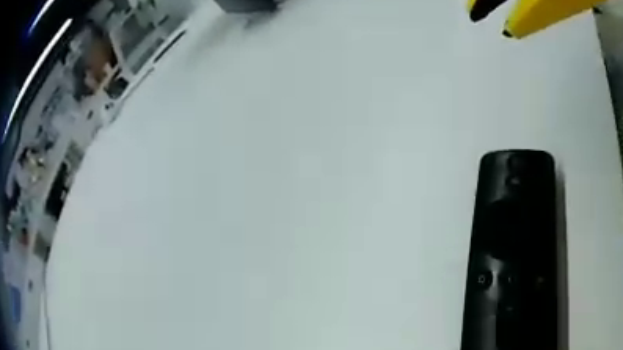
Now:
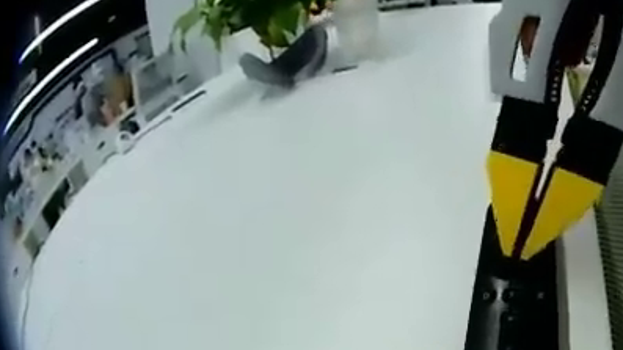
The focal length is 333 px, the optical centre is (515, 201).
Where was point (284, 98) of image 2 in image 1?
[268, 23]
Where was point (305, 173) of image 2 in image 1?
[294, 115]
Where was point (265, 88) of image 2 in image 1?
[247, 17]
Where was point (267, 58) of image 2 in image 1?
out of view
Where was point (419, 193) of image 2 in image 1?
[420, 132]
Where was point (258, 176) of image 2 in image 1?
[245, 124]
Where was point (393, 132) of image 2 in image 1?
[387, 54]
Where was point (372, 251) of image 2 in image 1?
[374, 209]
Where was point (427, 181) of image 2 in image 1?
[428, 116]
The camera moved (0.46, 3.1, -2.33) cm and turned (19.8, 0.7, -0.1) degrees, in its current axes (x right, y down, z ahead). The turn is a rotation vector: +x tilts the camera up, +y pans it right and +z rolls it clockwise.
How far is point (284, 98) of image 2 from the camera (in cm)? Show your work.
In image 1: (268, 23)
Lens distortion: too large to triangulate
Depth ≈ 40.1 cm
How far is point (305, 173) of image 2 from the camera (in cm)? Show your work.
In image 1: (294, 115)
Lens distortion: too large to triangulate
Depth ≈ 24.0 cm
